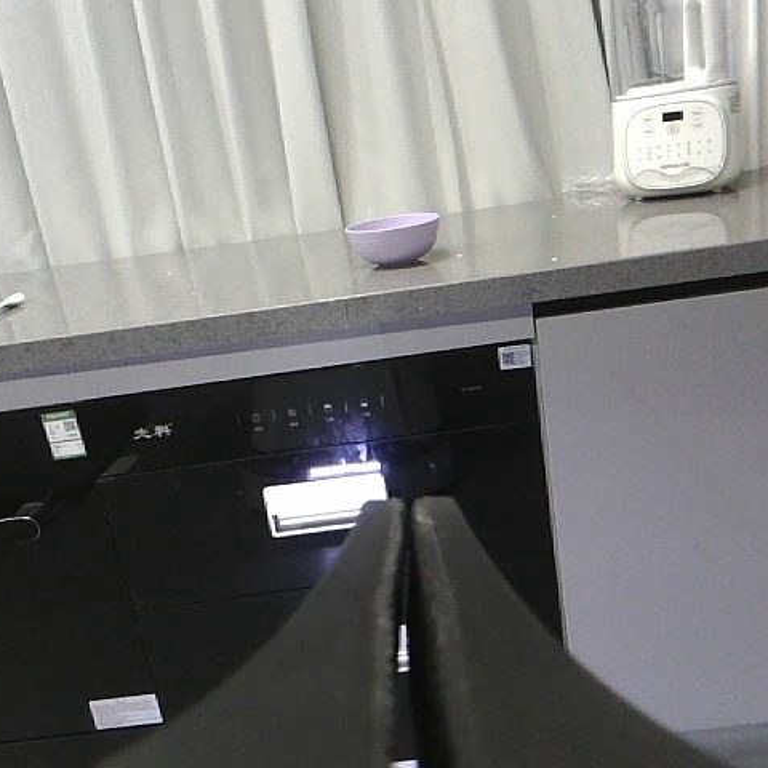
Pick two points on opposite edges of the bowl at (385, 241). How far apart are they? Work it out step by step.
Actual size ≈ 11.2 cm
Endpoints: (354, 248), (435, 232)
Size in pixels = √((435 - 354)² + (248 - 232)²) = 83 px
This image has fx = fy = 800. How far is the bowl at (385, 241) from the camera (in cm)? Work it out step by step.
Depth = focal length × actual size / size in pixels = 800 × 11.2 / 83 = 108.0 cm
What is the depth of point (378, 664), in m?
0.075
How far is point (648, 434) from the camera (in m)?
1.024
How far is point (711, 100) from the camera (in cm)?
122.5
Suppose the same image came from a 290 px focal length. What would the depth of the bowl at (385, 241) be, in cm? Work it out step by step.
Depth = focal length × actual size / size in pixels = 290 × 11.2 / 83 = 39.1 cm
